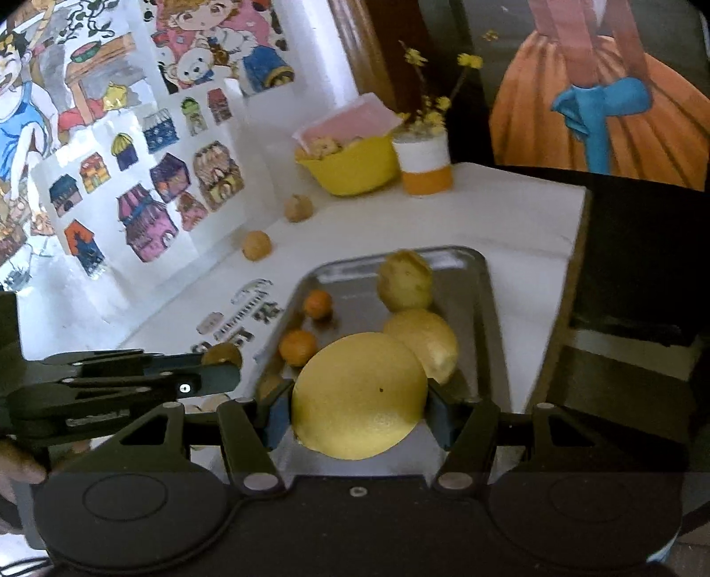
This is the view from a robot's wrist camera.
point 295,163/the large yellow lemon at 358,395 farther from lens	Point 295,163.
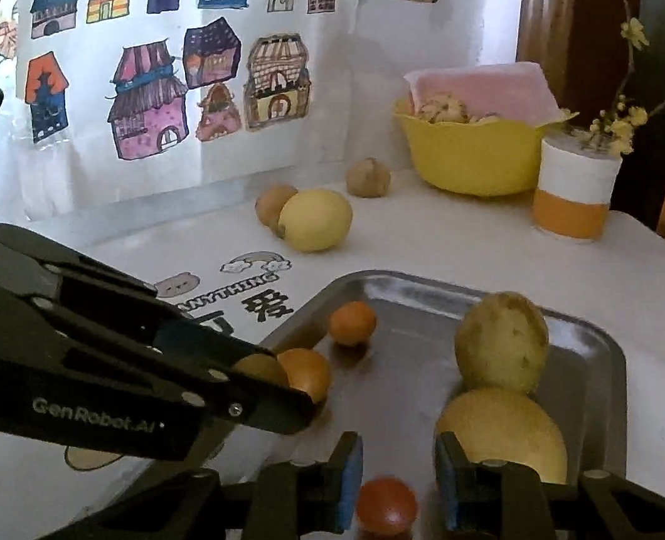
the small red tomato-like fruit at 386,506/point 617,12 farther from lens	Point 617,12.
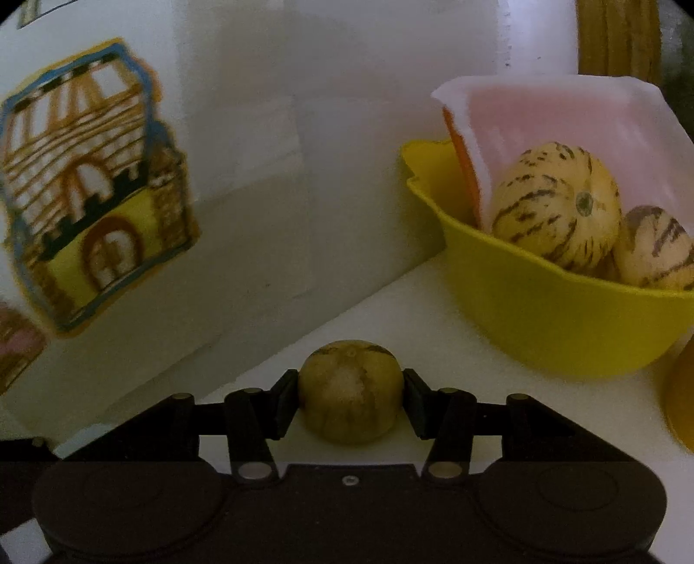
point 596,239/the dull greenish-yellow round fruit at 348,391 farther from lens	The dull greenish-yellow round fruit at 348,391.
